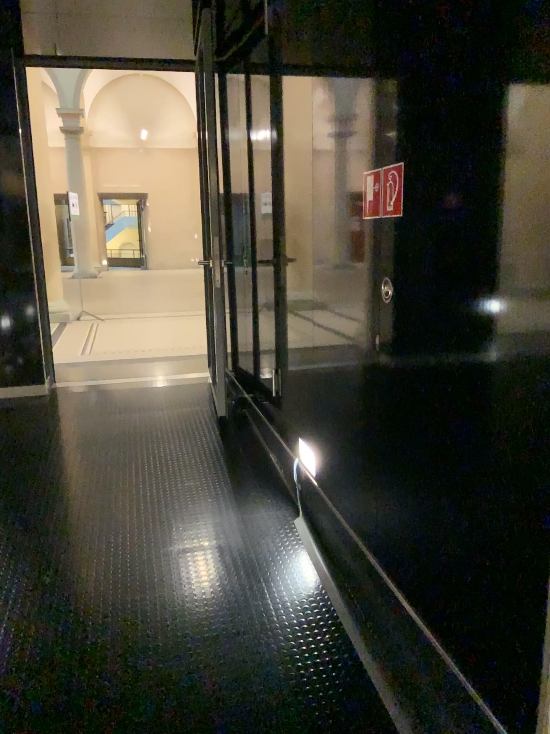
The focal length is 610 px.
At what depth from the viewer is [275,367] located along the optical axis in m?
4.21

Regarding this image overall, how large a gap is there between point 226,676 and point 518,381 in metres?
1.39

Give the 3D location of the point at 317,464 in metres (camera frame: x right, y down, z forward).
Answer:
(0.21, 0.50, 2.89)

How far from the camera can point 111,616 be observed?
2.29 m

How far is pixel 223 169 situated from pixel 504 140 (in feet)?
11.3

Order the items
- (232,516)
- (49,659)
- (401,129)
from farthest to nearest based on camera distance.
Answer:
(232,516)
(49,659)
(401,129)

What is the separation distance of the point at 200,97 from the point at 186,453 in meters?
2.27

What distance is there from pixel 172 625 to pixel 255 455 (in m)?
1.60

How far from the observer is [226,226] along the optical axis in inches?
178

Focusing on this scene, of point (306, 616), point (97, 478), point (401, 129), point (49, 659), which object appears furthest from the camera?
point (97, 478)

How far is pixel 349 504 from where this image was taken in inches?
96.7

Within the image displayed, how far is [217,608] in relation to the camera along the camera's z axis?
2332 millimetres

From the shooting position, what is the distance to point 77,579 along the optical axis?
98.7 inches

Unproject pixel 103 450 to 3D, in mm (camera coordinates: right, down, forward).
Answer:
(-1069, 571, 3820)

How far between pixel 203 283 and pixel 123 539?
2.31m

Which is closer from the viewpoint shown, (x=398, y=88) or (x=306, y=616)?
(x=398, y=88)

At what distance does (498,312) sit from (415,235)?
44 centimetres

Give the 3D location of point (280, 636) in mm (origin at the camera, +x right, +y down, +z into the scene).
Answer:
(25, 990, 2178)

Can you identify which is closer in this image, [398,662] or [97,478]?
[398,662]

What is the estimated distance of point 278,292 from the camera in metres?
4.07

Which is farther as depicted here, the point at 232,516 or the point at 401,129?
the point at 232,516

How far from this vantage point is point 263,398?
13.9 ft

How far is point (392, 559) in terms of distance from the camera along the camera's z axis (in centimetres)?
207
